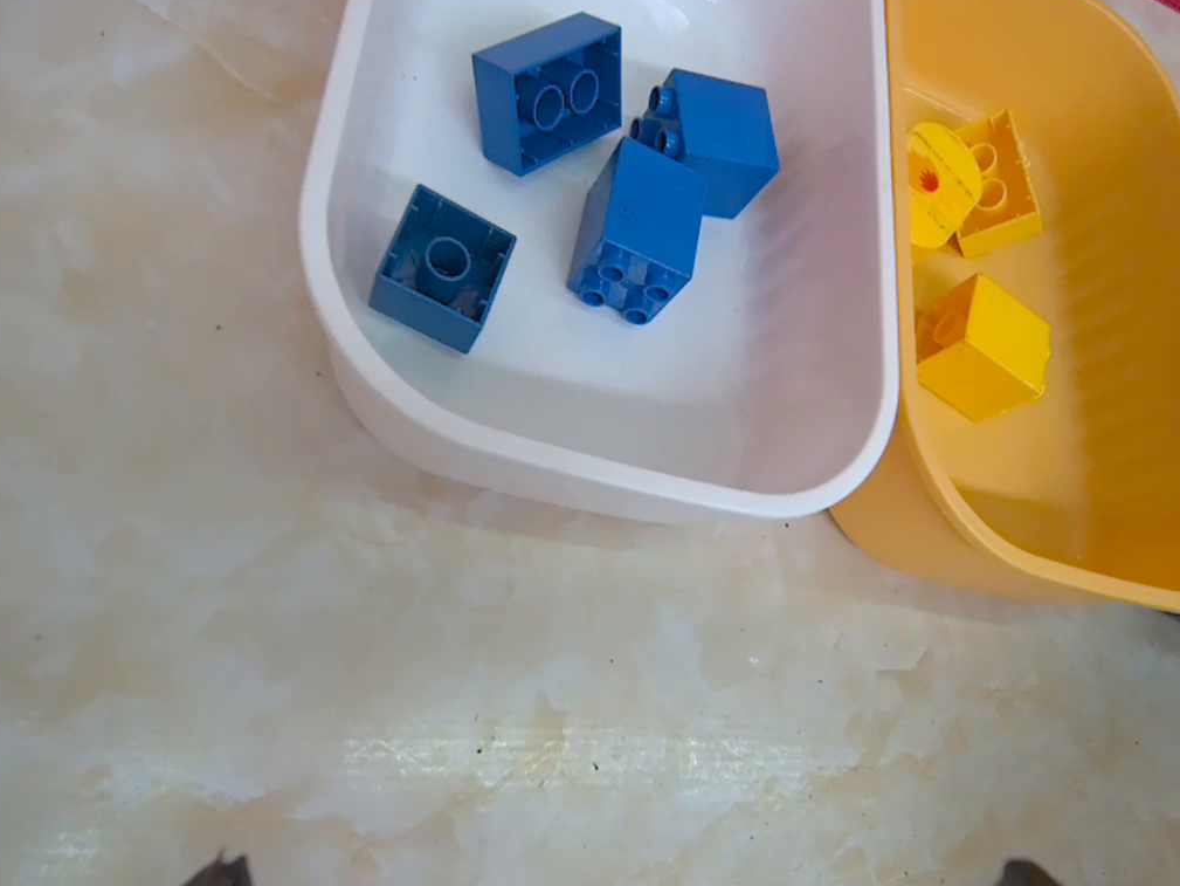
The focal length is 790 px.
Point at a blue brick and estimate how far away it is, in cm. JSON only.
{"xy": [547, 81], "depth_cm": 25.3}
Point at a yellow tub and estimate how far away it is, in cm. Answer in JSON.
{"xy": [1094, 496], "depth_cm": 33.1}
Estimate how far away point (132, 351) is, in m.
0.209
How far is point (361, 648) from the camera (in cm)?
21.1
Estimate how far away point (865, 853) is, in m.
0.254
